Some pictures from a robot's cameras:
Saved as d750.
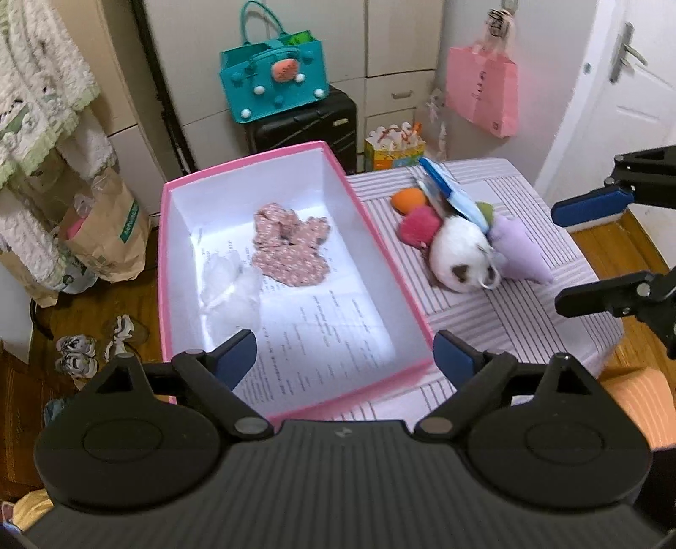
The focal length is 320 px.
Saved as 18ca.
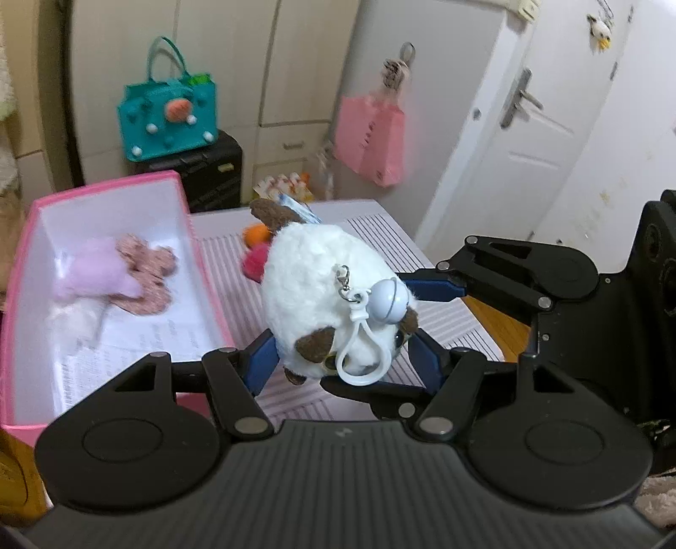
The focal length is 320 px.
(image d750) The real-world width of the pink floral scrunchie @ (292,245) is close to 82mm.
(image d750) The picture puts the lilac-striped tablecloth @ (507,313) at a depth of 346mm.
